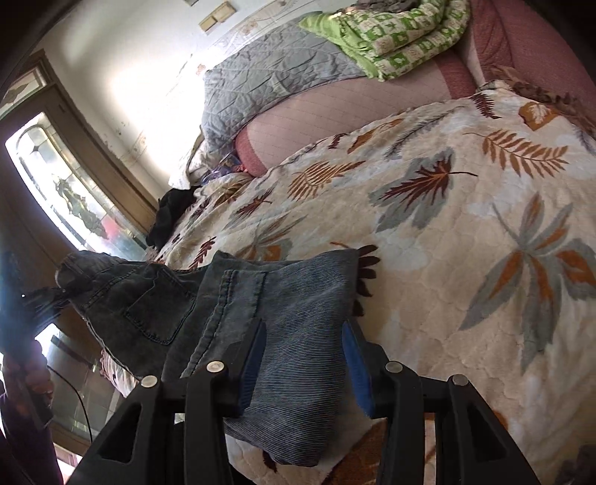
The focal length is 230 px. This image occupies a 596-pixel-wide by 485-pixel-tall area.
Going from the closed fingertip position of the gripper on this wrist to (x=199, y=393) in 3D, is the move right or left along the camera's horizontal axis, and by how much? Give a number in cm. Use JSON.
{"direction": "left", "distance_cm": 3.5}

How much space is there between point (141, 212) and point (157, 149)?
1.342ft

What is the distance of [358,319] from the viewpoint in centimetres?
18.6

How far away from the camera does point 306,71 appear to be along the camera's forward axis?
458mm

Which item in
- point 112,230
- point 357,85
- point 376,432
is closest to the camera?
point 376,432

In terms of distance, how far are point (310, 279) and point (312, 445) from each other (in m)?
0.147

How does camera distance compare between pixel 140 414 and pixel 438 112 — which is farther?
pixel 438 112

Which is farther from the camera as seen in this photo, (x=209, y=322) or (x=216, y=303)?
(x=216, y=303)

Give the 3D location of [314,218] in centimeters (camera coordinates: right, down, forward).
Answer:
(1.8, -6.6, 33.3)

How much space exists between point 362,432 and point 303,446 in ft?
0.136

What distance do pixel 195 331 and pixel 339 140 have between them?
526 millimetres

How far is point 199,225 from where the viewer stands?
590 millimetres

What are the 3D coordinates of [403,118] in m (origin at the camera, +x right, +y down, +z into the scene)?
(0.235, -0.334, 0.414)

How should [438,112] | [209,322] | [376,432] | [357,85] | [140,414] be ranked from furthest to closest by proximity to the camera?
[357,85] → [438,112] → [209,322] → [376,432] → [140,414]

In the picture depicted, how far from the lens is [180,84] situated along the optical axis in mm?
727

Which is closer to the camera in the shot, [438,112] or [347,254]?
[347,254]

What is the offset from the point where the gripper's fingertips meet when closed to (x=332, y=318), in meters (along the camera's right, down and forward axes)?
(0.023, 0.006, 0.045)

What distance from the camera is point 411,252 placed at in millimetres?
198

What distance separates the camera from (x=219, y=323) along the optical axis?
0.802ft

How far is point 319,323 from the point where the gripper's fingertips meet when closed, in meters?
0.050

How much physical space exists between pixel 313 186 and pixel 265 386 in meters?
0.342

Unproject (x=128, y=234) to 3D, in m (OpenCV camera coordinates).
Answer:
(-1.041, -0.171, 1.075)

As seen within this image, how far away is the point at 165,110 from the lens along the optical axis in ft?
2.753

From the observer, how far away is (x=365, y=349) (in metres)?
0.088

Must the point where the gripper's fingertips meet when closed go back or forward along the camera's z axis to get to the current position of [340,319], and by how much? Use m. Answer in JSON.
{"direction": "forward", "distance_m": 0.043}

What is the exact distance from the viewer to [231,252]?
414 millimetres

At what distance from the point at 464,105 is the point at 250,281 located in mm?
568
